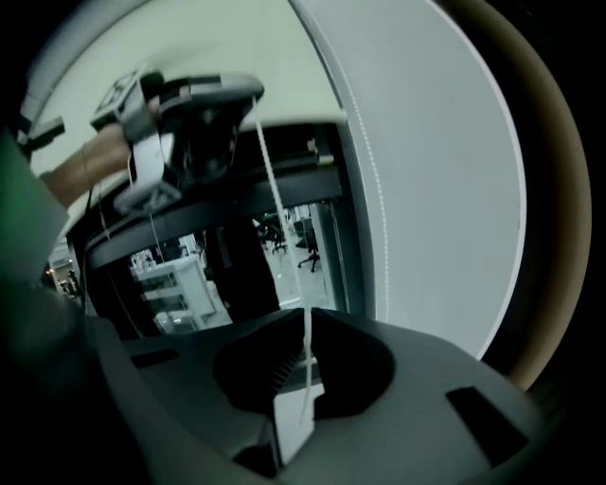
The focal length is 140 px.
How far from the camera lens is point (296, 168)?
0.914 feet

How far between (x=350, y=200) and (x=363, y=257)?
0.127 meters

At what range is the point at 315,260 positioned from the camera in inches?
93.08

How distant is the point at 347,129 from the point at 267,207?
0.234 metres

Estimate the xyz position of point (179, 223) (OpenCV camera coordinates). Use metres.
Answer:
(-0.277, -0.036, 0.256)

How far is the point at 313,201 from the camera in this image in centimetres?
30.5

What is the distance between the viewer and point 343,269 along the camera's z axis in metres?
0.420

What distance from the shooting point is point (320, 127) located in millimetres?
262

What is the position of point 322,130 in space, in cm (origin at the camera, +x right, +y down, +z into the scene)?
(3.8, -23.5, 26.3)

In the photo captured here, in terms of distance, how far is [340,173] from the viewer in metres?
0.293

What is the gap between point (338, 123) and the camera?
241 millimetres

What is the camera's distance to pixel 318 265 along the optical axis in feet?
7.540

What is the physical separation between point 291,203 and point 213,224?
0.173m

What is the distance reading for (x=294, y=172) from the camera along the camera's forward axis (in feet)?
0.935

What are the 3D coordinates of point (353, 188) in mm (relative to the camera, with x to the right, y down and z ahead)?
(98, -103, 270)

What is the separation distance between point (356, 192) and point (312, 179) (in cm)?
9.6

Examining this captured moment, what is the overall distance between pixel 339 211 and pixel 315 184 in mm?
98
